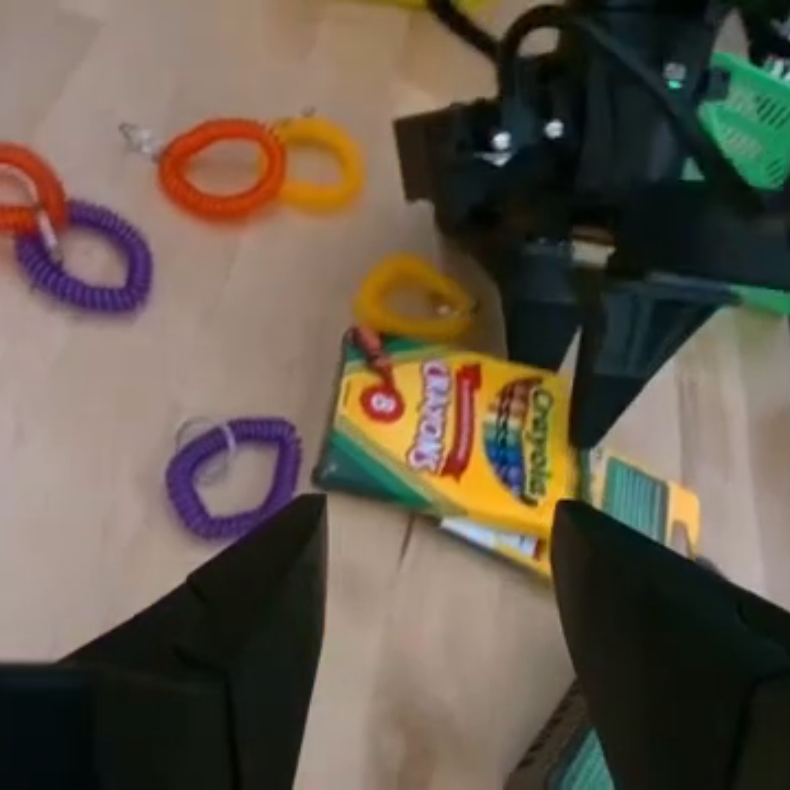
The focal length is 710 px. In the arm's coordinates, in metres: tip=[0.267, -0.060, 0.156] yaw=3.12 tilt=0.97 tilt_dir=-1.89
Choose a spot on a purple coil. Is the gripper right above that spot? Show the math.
Purple coil: at (266, 431)
Where the gripper would land: (214, 690)
Gap right in the picture ≈ 0.007 m
Gap up in the picture ≈ 0.091 m
Picture right, in the arm's axes = (cos(yaw), sin(yaw)) = (cos(3.12), sin(3.12)) = (-1.000, 0.022)
Picture up, in the arm's axes = (-sin(yaw), cos(yaw)) = (-0.022, -1.000)
Move = gap right · picture right + gap up · picture up = 0.007 · (-1.000, 0.022) + 0.091 · (-0.022, -1.000) = (-0.009, -0.091) m
Goal = tip + move = (0.267, -0.060) + (-0.009, -0.091) = (0.258, -0.151) m
Distance to move = √((-0.009)² + (-0.091)²) = 0.091 m
Lined up (within 0.02 m)? 0.091 ≥ 0.02, so no
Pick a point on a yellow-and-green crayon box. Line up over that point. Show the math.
Yellow-and-green crayon box: at (446, 446)
Where the gripper would land: (214, 690)
Gap right in the picture ≈ 0.075 m
Gap up in the picture ≈ 0.091 m
Picture right, in the arm's axes = (cos(yaw), sin(yaw)) = (cos(3.12), sin(3.12)) = (-1.000, 0.022)
Picture up, in the arm's axes = (-sin(yaw), cos(yaw)) = (-0.022, -1.000)
Move = gap right · picture right + gap up · picture up = 0.075 · (-1.000, 0.022) + 0.091 · (-0.022, -1.000) = (-0.077, -0.089) m
Goal = tip + move = (0.267, -0.060) + (-0.077, -0.089) = (0.190, -0.149) m
Distance to move = √((-0.077)² + (-0.089)²) = 0.118 m
Lined up before moving (within 0.02 m)? 0.118 ≥ 0.02, so no
